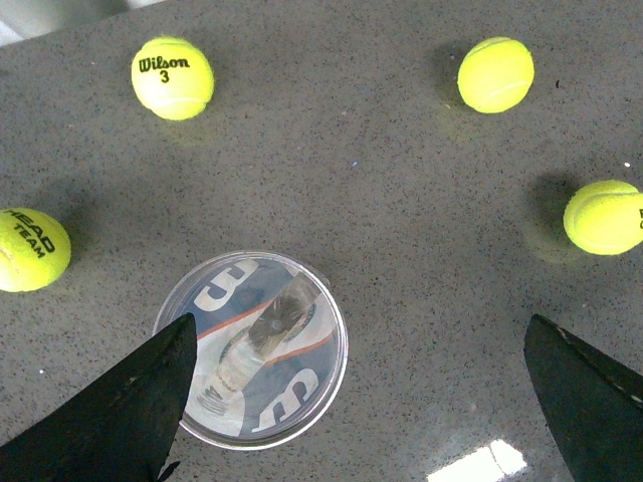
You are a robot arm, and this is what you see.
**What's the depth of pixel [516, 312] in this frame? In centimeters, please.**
About 37.8cm.

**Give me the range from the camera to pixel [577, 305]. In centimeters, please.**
About 38.4cm.

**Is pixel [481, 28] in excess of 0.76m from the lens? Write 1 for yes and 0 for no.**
0

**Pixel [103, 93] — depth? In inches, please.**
About 15.4in.

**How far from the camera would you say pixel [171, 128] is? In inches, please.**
About 15.4in.

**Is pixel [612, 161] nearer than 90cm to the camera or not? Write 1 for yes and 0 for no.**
1

